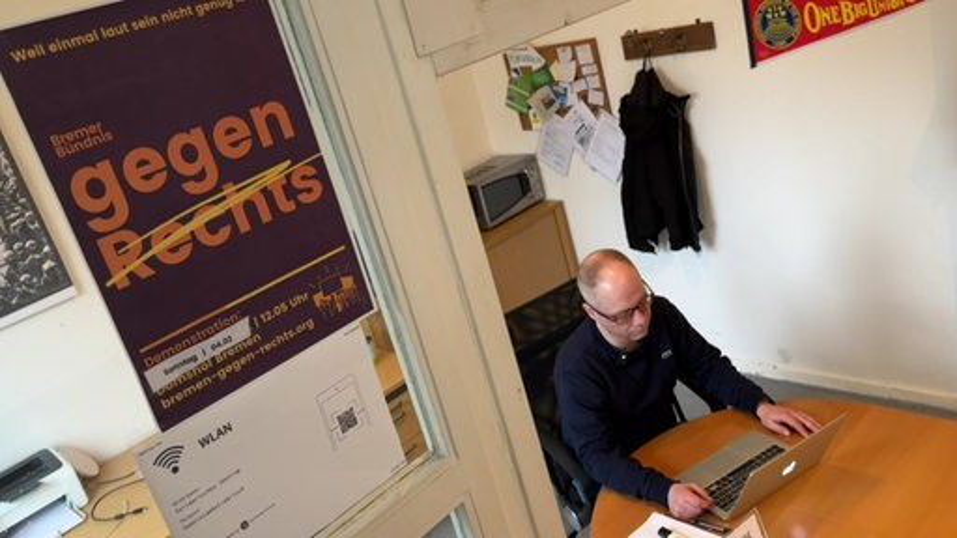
1. Say which is more distant from the camera: the black jacket hanging or the man sitting at table. Answer in a sentence.
The black jacket hanging is the farther one.
2. What is the depth value of the laptop at x=756, y=467? Tell me briefly.
Somewhere near 2.47 m.
3. Along the camera's viewing axis, how much farther is the eyeglasses at x=628, y=312 than the spot at pixel x=251, y=56? Tell me briefly.
About 1.26 m further away.
4. What's the distance from my viewpoint to the spot at pixel x=204, y=4? Answer in a sentence.
Its depth is about 1.43 m.
